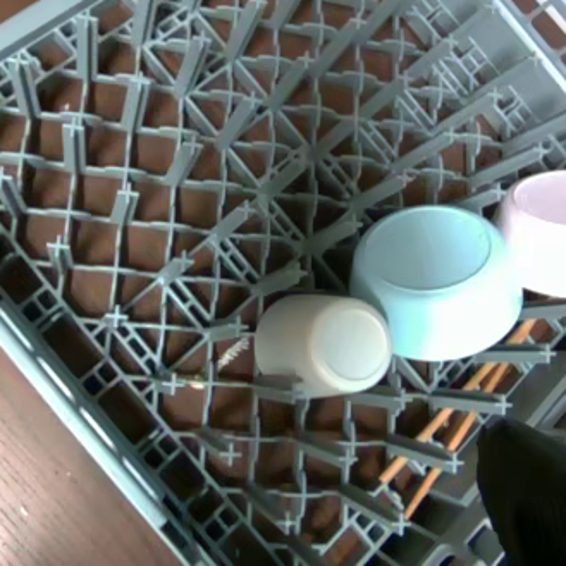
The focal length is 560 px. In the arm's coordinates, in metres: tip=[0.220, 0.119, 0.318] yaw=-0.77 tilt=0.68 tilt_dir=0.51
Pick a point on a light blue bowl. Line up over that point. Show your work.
Light blue bowl: at (432, 274)
Going straight down, the gripper lands at: (102, 384)
Gap right in the picture ≈ 0.206 m
Gap up in the picture ≈ 0.074 m
Picture right, in the arm's axes = (cos(yaw), sin(yaw)) = (cos(-0.77), sin(-0.77)) = (0.718, -0.696)
Picture up, in the arm's axes = (-sin(yaw), cos(yaw)) = (0.696, 0.718)
Move = gap right × picture right + gap up × picture up = 0.206 × (0.718, -0.696) + 0.074 × (0.696, 0.718) = (0.199, -0.090) m
Target = tip + move = (0.220, 0.119) + (0.199, -0.090) = (0.419, 0.029) m
Length of the move = √(0.199² + (-0.090)²) = 0.218 m
Lined up to begin with (within 0.02 m)? 0.218 ≥ 0.02, so no
